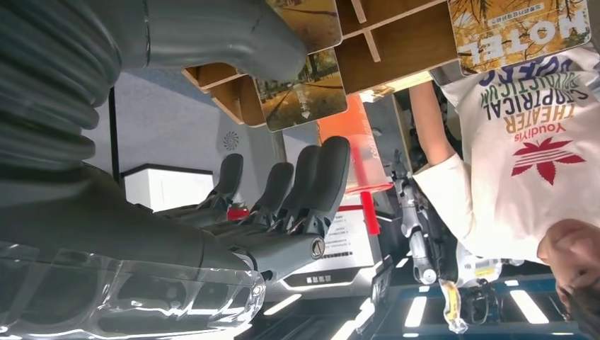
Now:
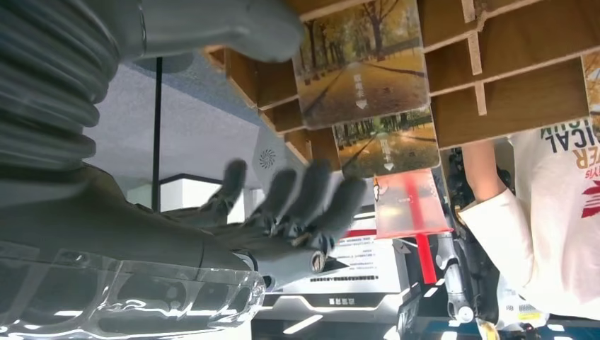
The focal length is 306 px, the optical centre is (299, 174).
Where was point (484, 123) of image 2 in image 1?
[381, 69]
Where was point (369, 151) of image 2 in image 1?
[288, 102]
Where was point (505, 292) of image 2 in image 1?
[463, 253]
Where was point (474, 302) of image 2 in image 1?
[436, 265]
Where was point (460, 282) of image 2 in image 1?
[423, 247]
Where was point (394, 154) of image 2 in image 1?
[309, 103]
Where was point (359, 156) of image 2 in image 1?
[279, 107]
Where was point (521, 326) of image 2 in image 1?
[478, 281]
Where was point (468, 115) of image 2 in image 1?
[367, 61]
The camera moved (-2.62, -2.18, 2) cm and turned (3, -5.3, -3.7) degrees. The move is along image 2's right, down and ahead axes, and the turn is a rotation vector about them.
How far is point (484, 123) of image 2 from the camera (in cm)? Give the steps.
Match in image 1: (381, 69)
Lens distortion: small
Without the rotation = (381, 69) rotated by (-3, 5.3, 3.7) degrees = (417, 90)
Parallax in x = 417 − 484 = -67 px
Pixels from centre = 417 − 299 = 118 px
Depth = (focal length × move right − pixels from centre × move ahead) / parallax = (306 × (-2.62) − 118 × 2) / (-67) = (-801.72 − 236) / (-67) = -1037.72 / (-67) = 15.5 cm
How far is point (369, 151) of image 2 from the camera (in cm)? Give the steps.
Match in image 1: (288, 102)
Lens distortion: small
Without the rotation = (288, 102) rotated by (-3, 5.3, 3.7) degrees = (320, 119)
Parallax in x = 320 − 369 = -49 px
Pixels from centre = 320 − 299 = 21 px
Depth = (focal length × move right − pixels from centre × move ahead) / parallax = (306 × (-2.62) − 21 × 2) / (-49) = (-801.72 − 42) / (-49) = -843.72 / (-49) = 17.2 cm
